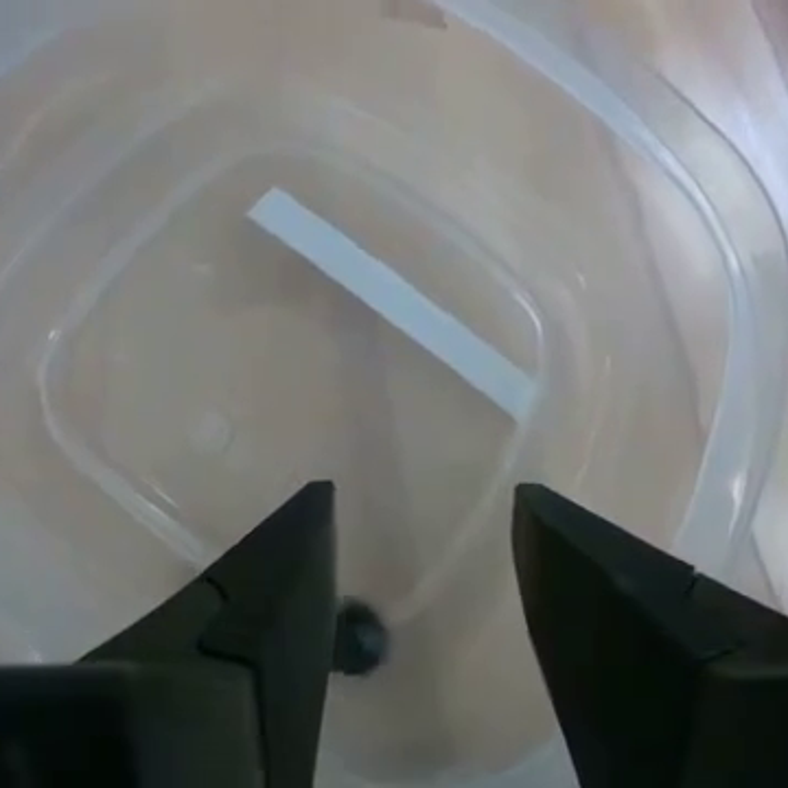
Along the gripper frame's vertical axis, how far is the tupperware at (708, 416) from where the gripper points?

2.1 cm down

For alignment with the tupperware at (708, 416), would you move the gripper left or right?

Right

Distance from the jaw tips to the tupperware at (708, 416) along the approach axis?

Roughly 8.9 cm

